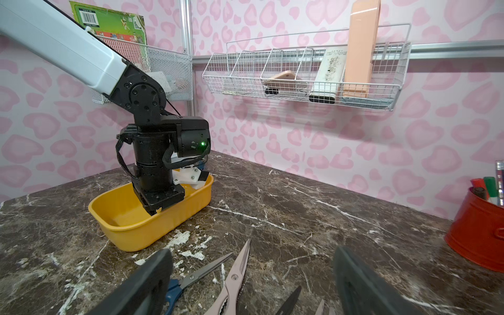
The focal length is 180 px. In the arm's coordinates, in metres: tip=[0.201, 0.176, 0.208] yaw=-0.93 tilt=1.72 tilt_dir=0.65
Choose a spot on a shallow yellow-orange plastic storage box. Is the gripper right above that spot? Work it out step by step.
Shallow yellow-orange plastic storage box: pixel (130, 237)
Where the gripper would land: below the image
Offset right in the image ~ -0.212 m
Offset up in the image ~ 0.178 m
Image right, in the arm's axes = (cos(yaw), sin(yaw)) = (cos(-0.93), sin(-0.93)) = (0.598, -0.802)
Image up, in the arm's axes = (-sin(yaw), cos(yaw)) = (0.802, 0.598)
Move = offset right * image right + offset up * image up = -0.212 * (0.598, -0.802) + 0.178 * (0.802, 0.598) = (0.016, 0.276) m
Target = tip + move = (0.201, 0.176) + (0.016, 0.276) = (0.217, 0.452) m
Length of the move = sqrt(0.016**2 + 0.276**2) = 0.276 m
Lined up (within 0.02 m)? 0.276 >= 0.02, so no
